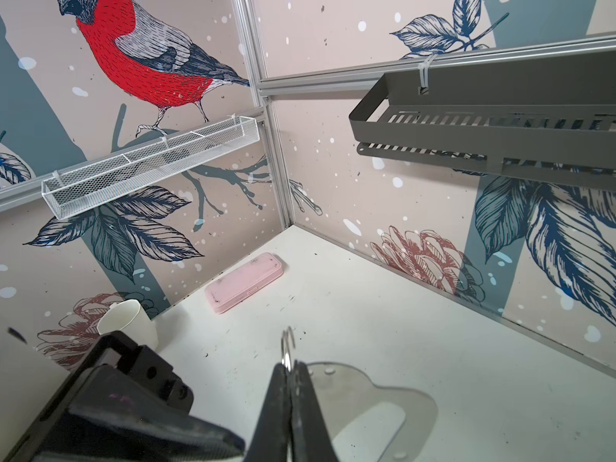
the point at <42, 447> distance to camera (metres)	0.100
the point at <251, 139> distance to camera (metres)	0.670
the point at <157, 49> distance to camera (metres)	0.543
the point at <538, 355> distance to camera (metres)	0.466
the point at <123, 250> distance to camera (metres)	0.612
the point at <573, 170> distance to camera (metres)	0.288
